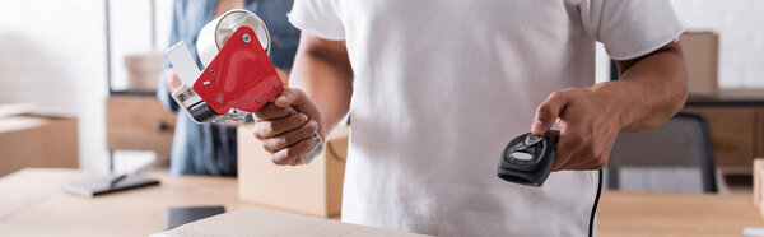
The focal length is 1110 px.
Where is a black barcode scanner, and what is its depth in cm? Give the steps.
Position in the image: (527, 159)
Edge pixels: (502, 179), (557, 136)
Size in pixels = √((557 − 502)² + (179 − 136)²) = 70 px
Actual size ≈ 9.4 cm
Depth = focal length × actual size / size in pixels = 1110 × 9.4 / 70 = 149.1 cm
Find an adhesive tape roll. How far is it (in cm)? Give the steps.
Position in the image: (226, 31)
Edge pixels: (196, 45), (261, 21)
Size in pixels = √((261 − 196)² + (45 − 21)²) = 69 px
Actual size ≈ 10.1 cm
Depth = focal length × actual size / size in pixels = 1110 × 10.1 / 69 = 162.5 cm
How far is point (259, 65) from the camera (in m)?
1.680
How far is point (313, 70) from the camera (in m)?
2.112
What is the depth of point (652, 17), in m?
1.716
